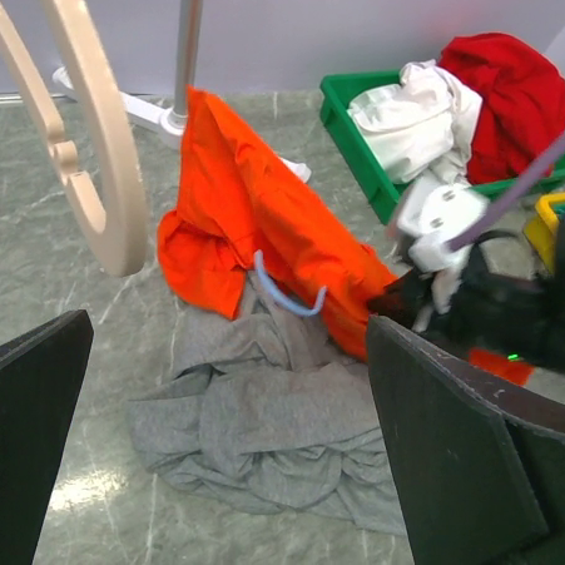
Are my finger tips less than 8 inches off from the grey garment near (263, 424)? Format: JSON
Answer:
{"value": false}
